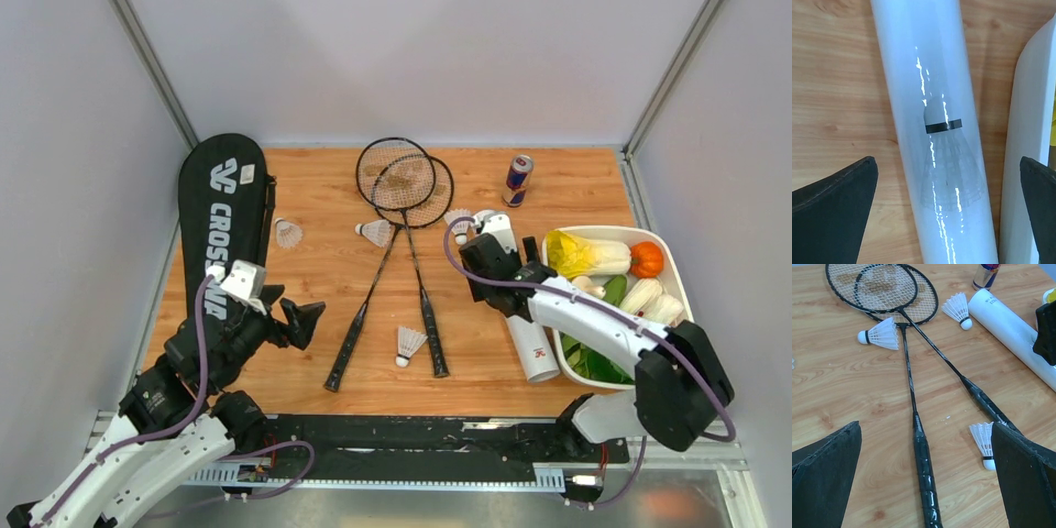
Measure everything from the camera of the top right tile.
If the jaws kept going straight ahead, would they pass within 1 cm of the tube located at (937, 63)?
No

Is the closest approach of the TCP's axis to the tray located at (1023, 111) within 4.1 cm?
No

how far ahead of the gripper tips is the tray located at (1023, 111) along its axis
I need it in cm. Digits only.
7.4

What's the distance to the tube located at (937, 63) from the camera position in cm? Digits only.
17.3

